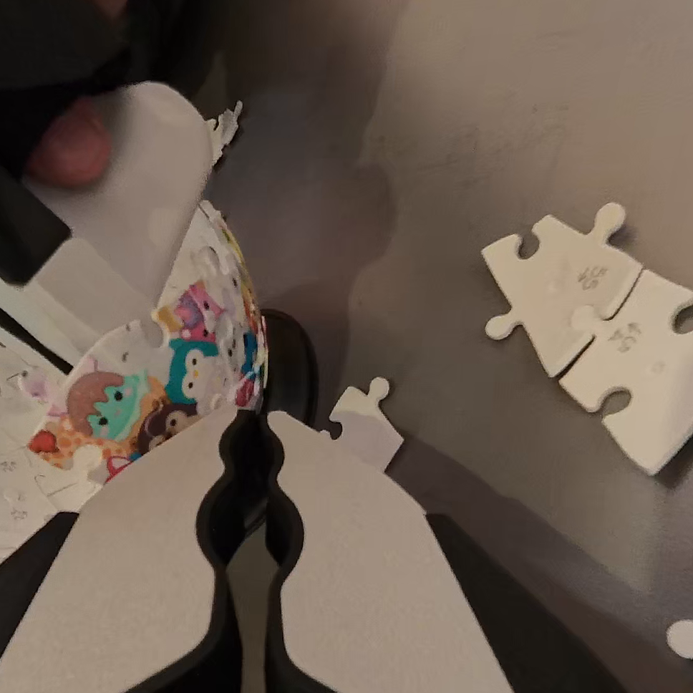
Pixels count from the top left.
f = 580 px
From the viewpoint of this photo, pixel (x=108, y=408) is 113 millimeters away.
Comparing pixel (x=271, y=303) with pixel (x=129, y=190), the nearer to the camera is pixel (x=129, y=190).
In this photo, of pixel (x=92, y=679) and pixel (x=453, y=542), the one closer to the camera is pixel (x=92, y=679).
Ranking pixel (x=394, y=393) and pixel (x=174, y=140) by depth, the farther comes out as pixel (x=394, y=393).
